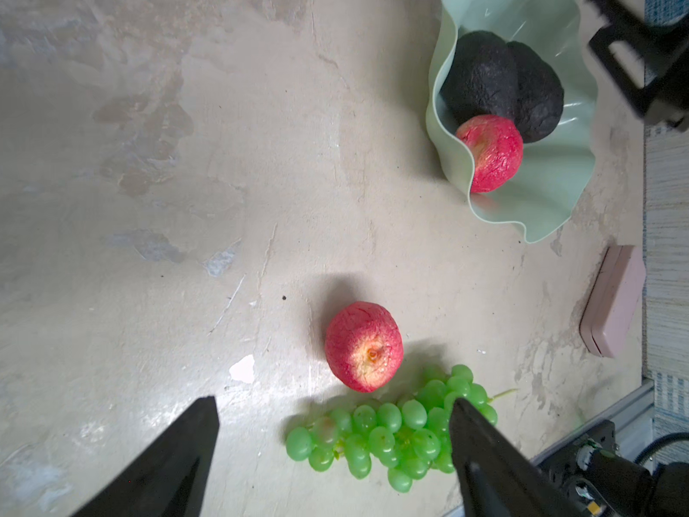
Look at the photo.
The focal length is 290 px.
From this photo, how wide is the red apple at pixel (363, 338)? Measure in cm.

Around 5.1 cm across.

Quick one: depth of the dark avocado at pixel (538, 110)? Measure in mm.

That's 268 mm.

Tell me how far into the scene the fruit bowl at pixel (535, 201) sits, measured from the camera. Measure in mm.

I'd say 290 mm.

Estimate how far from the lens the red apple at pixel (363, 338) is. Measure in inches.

7.4 in from the camera.

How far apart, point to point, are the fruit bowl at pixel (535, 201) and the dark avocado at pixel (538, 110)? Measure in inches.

It's about 3.1 in.

